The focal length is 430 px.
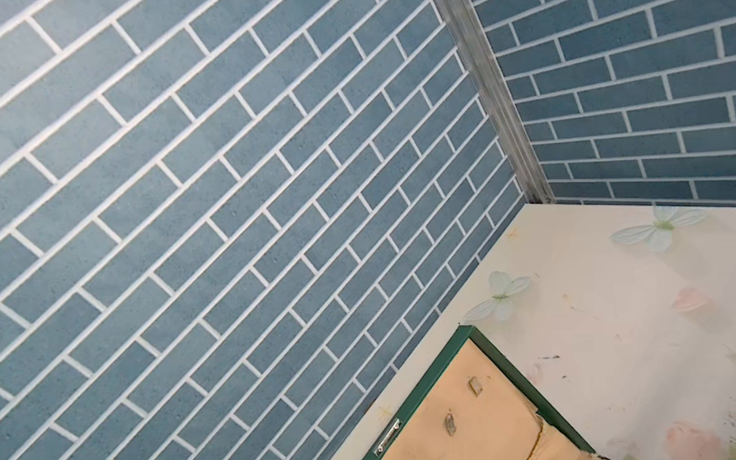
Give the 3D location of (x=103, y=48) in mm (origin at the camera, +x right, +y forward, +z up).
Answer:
(-275, 474, 174)

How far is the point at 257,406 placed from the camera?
1.936 feet

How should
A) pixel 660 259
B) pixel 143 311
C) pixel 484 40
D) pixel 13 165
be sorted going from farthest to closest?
pixel 484 40, pixel 660 259, pixel 143 311, pixel 13 165

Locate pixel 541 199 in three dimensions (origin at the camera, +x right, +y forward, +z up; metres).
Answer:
(0.333, 0.835, 0.049)

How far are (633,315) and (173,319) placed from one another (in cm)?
56.7

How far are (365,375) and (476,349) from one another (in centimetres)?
34.0

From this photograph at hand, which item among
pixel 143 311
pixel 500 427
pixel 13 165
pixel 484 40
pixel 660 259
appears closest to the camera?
pixel 500 427

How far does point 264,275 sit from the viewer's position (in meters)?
0.584

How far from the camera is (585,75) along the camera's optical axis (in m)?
0.637

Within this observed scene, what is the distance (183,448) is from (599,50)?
2.404ft

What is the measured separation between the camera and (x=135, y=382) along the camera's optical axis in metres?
0.504

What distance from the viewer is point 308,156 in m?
0.606

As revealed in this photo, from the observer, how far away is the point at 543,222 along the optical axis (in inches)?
29.66

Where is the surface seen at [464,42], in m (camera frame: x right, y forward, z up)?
(0.154, 0.721, 0.275)

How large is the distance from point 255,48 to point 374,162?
21.4 cm

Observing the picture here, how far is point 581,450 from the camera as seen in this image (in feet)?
1.262

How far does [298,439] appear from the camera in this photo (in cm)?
62.7

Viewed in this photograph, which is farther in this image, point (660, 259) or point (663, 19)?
point (660, 259)

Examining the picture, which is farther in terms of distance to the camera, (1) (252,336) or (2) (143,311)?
(1) (252,336)

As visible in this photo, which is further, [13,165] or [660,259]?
[660,259]

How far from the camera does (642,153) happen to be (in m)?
0.655

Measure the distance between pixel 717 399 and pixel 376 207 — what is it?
462mm

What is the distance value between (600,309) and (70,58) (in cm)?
66.8
